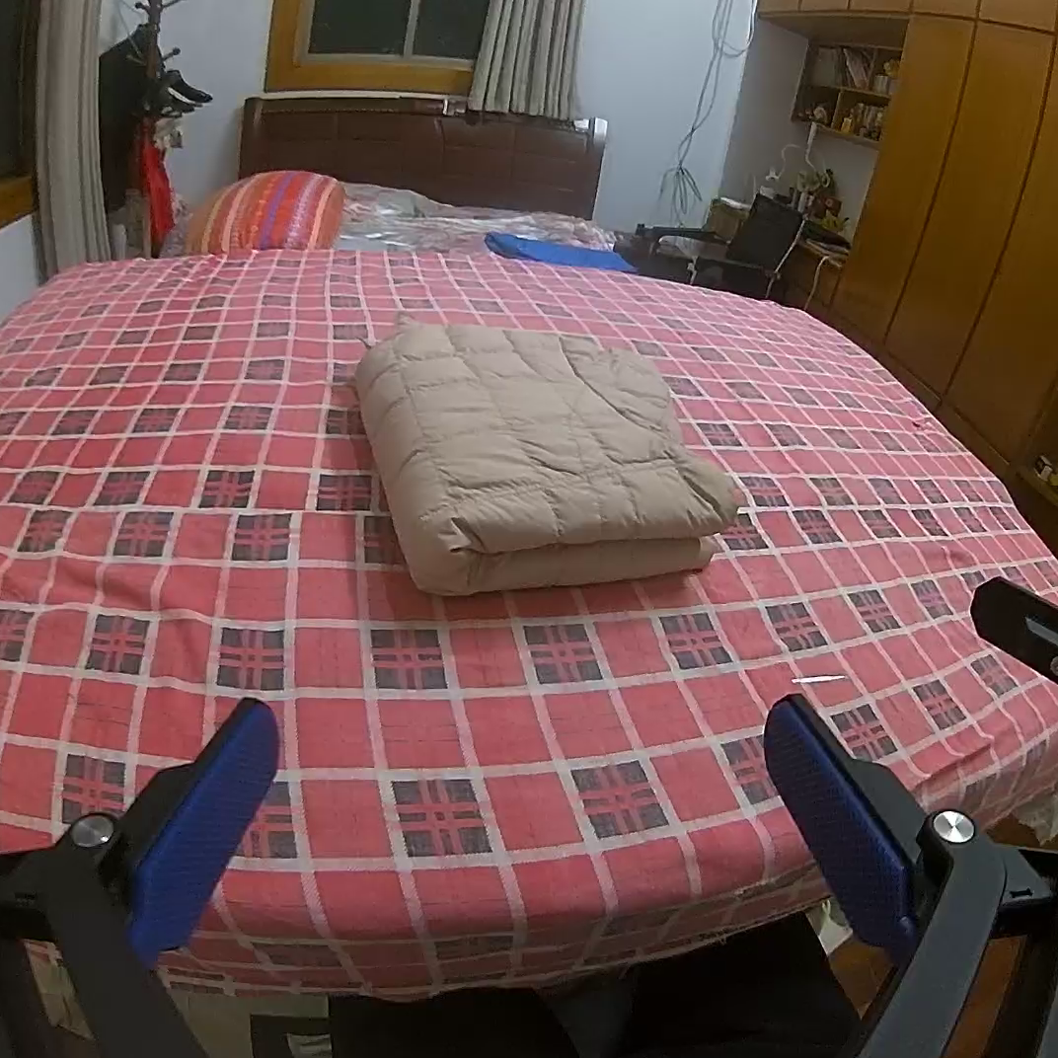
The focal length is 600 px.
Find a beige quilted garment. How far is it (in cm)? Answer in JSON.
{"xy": [537, 454], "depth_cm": 38.8}
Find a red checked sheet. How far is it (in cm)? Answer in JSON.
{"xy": [127, 489], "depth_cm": 41.6}
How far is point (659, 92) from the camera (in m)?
2.41
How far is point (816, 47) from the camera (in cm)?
218.1
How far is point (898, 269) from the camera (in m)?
1.68
